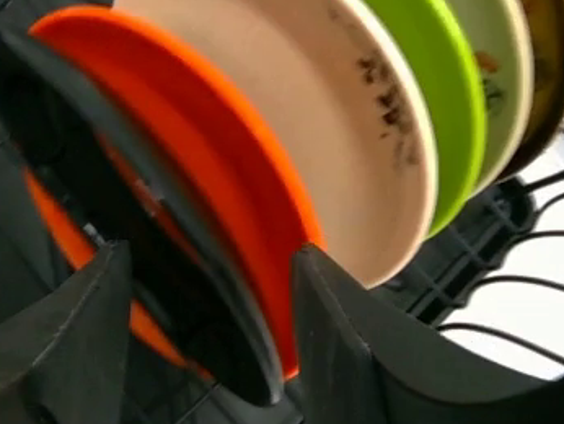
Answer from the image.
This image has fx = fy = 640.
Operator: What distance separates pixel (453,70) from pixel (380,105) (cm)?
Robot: 2.5 cm.
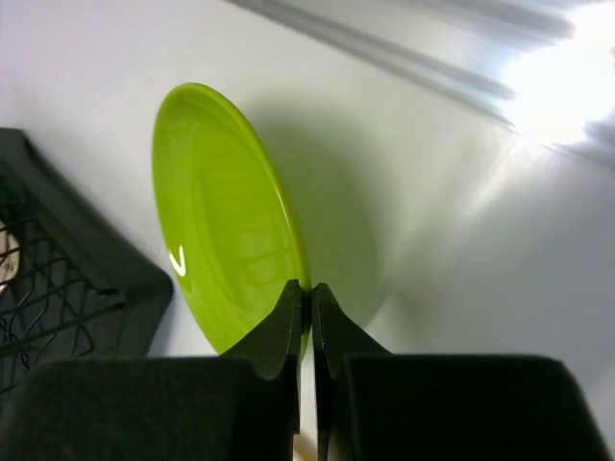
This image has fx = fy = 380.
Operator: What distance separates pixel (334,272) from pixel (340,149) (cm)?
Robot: 6.7 cm.
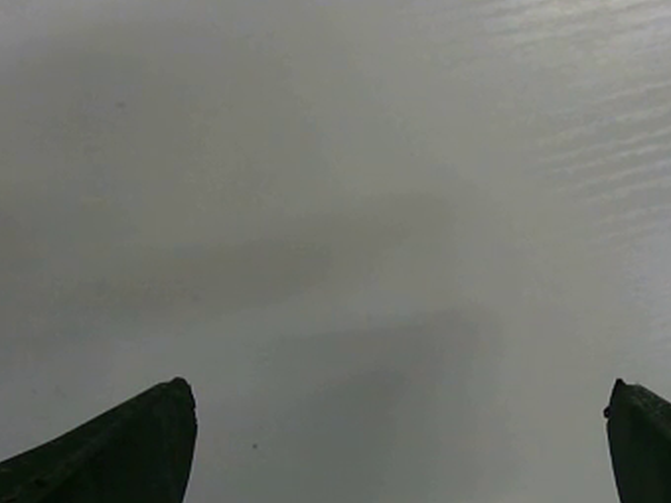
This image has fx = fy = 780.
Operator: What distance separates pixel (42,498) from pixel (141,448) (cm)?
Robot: 3.1 cm.
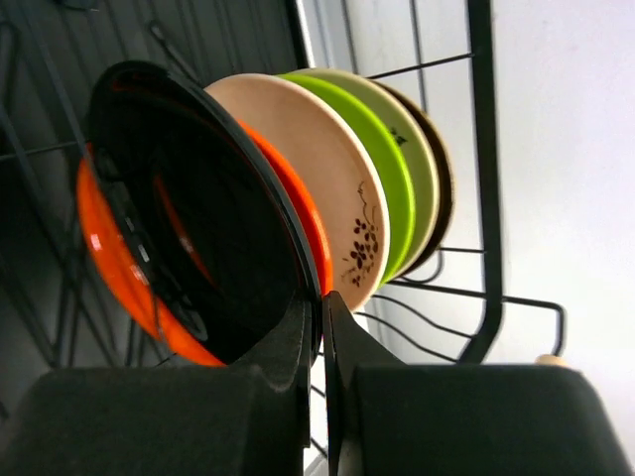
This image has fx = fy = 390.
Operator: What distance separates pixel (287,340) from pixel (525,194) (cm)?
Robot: 36.5 cm.
